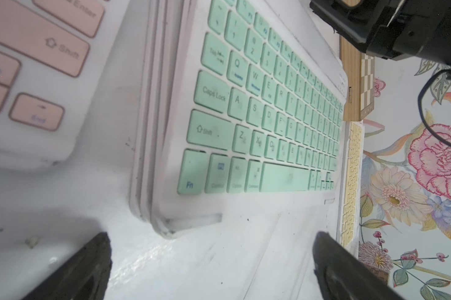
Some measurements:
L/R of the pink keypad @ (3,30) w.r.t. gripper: left
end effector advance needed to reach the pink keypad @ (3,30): 0.4 inches
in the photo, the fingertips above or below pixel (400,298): above
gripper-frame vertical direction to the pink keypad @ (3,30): up
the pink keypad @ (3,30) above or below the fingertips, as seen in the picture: above
